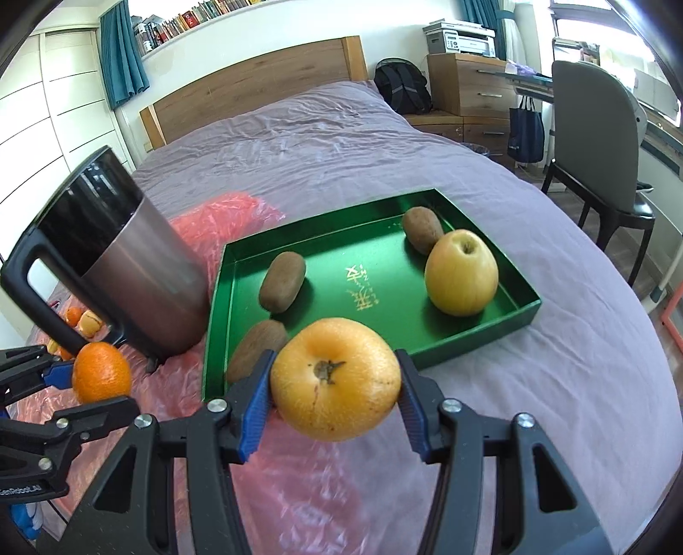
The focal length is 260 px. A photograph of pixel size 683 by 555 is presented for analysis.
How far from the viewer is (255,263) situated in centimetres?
33.3

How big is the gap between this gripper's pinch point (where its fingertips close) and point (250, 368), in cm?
9.5

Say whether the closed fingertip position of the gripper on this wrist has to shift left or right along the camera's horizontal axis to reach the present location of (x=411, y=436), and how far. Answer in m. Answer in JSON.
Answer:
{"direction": "right", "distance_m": 0.026}

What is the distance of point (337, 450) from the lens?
0.15 metres

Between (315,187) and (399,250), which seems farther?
(315,187)

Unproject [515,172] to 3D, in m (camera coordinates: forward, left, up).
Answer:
(1.406, -1.288, 0.813)

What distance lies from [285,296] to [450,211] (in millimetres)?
227

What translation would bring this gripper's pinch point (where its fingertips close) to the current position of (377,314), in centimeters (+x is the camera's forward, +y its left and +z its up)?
(11.0, -4.0, 1.1)

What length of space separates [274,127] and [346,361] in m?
1.24

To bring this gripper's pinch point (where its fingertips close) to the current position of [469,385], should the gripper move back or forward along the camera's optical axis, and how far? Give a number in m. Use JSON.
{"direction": "forward", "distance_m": 0.037}

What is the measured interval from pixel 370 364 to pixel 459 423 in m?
0.04

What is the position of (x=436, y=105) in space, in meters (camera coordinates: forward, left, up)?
(1.361, -0.691, 1.224)

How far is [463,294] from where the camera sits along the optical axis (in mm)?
193

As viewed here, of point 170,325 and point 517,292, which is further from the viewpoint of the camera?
point 170,325

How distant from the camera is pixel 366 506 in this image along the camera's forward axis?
121mm

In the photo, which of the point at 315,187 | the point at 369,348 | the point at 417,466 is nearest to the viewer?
the point at 369,348

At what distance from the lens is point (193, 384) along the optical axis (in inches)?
8.34

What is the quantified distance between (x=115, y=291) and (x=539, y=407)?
373 millimetres

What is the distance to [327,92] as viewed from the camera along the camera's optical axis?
1.12 metres

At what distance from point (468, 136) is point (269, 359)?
173.1 centimetres

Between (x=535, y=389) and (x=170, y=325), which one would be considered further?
(x=170, y=325)

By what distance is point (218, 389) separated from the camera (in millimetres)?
201

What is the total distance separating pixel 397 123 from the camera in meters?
0.90

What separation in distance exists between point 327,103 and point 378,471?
1384 millimetres

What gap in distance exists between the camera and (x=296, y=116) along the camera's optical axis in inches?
40.87

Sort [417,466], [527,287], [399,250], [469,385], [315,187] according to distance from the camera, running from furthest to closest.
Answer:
1. [315,187]
2. [399,250]
3. [527,287]
4. [469,385]
5. [417,466]

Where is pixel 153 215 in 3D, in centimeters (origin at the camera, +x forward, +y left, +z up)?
(21.8, 18.7, 7.4)
